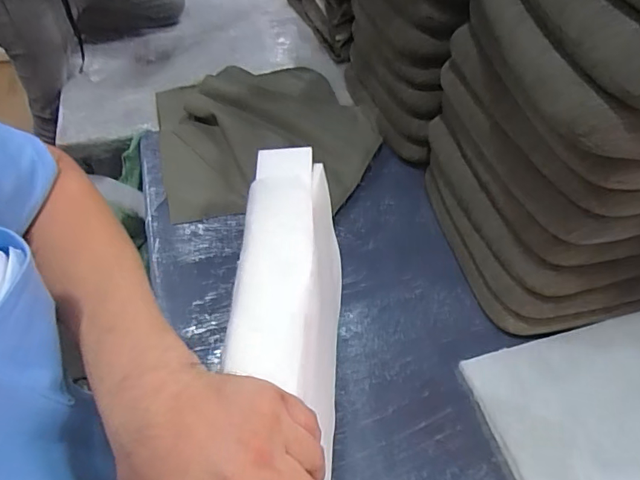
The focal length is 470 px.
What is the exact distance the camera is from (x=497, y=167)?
0.790m

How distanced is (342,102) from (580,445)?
3.180 ft

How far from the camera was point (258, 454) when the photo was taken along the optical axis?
0.898ft

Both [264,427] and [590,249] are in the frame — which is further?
[590,249]

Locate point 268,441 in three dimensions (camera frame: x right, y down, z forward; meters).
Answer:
(-0.031, 0.121, 0.282)

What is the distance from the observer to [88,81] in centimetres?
128.9

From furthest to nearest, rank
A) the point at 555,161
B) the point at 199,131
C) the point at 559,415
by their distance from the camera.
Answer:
1. the point at 199,131
2. the point at 559,415
3. the point at 555,161

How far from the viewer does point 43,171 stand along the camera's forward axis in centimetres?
36.7

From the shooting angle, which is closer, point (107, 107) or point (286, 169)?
point (286, 169)

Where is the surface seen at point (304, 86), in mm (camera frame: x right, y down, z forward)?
(-45, -429, 1313)

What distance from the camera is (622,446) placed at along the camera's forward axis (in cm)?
75.1

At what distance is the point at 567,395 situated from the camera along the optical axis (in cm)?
78.8

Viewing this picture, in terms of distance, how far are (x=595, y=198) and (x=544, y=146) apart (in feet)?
0.319

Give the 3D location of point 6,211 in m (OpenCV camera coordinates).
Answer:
(-0.212, -0.019, 0.319)

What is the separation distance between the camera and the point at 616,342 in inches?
32.89

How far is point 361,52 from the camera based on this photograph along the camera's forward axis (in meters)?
1.215

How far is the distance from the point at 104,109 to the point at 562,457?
126.7cm

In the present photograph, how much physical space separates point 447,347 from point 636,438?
0.320 metres

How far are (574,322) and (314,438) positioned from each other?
0.695 meters

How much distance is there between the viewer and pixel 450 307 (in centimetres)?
90.1

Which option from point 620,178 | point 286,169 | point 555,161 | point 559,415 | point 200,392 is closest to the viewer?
point 200,392

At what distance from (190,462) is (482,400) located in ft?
2.091

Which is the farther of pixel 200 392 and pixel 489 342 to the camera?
pixel 489 342
